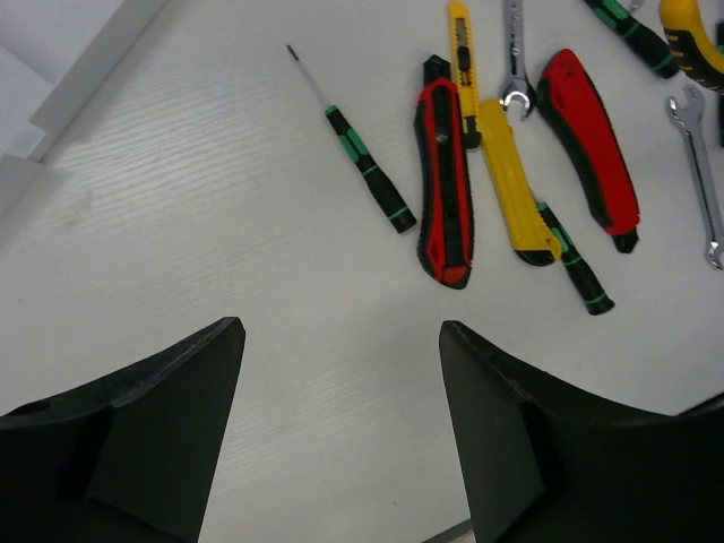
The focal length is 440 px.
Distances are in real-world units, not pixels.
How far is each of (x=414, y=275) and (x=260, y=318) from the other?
114 millimetres

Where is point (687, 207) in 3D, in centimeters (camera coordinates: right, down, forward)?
(26.5, -5.7, 35.1)

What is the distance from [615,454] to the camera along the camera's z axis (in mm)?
50

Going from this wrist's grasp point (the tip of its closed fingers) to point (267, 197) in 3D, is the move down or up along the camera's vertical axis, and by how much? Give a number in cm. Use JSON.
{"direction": "up", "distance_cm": 7.2}

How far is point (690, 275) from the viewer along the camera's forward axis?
1.173 ft

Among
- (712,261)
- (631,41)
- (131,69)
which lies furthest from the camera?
(712,261)

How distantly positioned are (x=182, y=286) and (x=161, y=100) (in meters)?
0.12

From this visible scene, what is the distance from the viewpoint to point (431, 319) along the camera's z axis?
32.8 centimetres

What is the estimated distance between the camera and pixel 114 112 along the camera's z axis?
281 mm

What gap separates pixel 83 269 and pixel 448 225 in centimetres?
24.5

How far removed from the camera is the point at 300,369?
317 mm

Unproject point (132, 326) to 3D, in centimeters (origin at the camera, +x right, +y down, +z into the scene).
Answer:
(-15.1, 3.2, 29.6)

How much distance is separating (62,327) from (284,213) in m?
0.17

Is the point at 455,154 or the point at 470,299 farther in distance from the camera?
the point at 470,299

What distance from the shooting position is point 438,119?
0.30 metres

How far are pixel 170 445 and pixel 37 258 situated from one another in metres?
0.26

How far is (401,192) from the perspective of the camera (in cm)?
31.5

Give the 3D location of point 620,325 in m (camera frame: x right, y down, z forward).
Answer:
(0.212, 0.037, 0.353)

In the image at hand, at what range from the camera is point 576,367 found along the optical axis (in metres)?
0.35

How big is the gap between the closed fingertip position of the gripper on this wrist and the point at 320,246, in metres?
0.17

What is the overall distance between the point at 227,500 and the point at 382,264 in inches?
8.09

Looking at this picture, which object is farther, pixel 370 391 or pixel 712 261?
pixel 712 261

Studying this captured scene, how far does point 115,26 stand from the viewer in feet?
0.82

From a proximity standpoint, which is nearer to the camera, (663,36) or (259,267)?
(259,267)

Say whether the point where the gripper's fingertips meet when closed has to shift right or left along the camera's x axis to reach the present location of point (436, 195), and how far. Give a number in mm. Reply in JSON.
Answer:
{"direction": "right", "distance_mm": 59}

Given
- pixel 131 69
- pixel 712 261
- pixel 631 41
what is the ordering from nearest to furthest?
pixel 131 69 < pixel 631 41 < pixel 712 261

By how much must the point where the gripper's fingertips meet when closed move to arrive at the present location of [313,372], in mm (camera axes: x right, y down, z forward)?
(-26, 51, 169)
